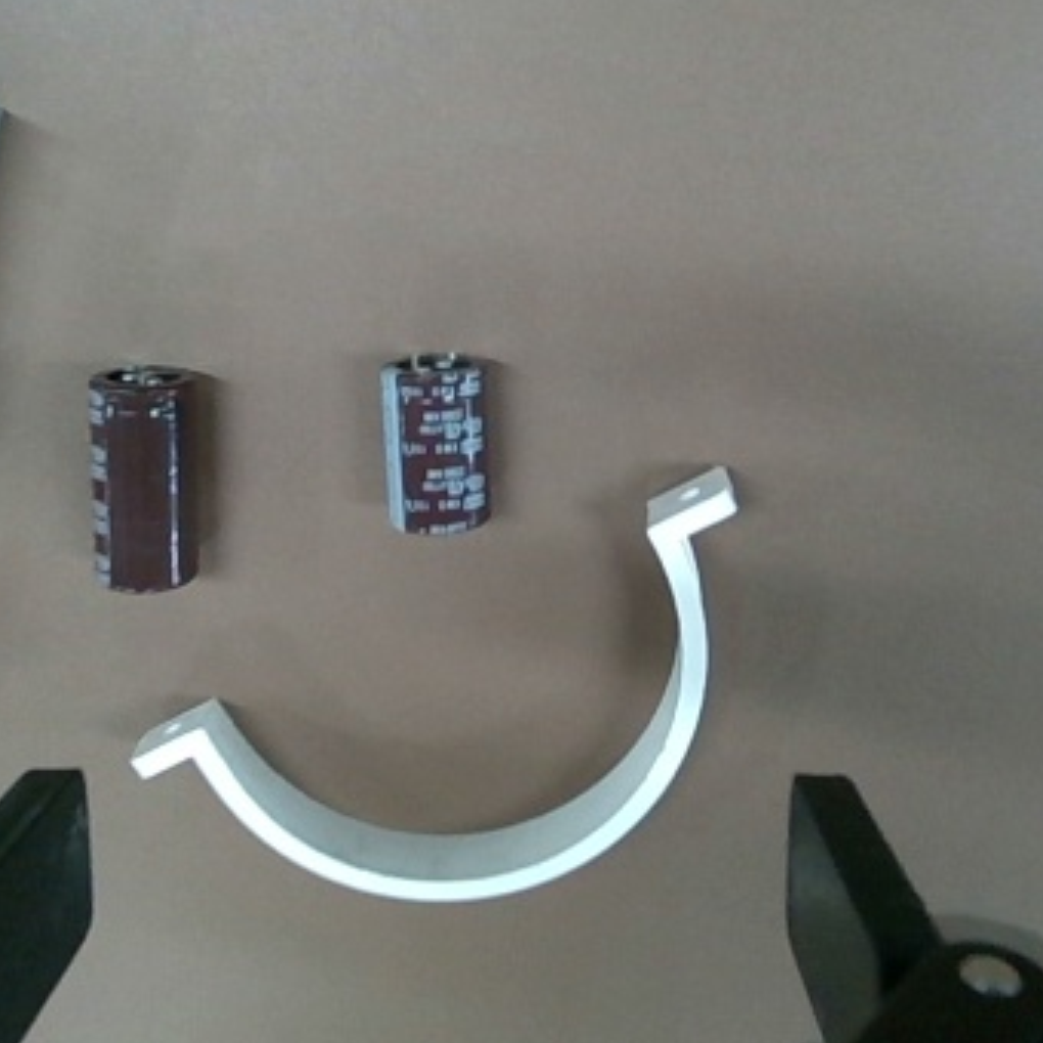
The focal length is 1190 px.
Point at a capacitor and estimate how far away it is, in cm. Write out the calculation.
Location: (431, 400)
Edges: (389, 445), (487, 443)
Size in the image = √((487 - 389)² + (445 - 443)²) = 98 px
Actual size ≈ 2.7 cm
Distance from the camera = focal length × actual size / size in the image = 1190 × 2.7 / 98 = 32.8 cm
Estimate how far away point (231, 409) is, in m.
0.359
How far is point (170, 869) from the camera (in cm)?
39.4
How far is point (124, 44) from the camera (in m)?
0.336
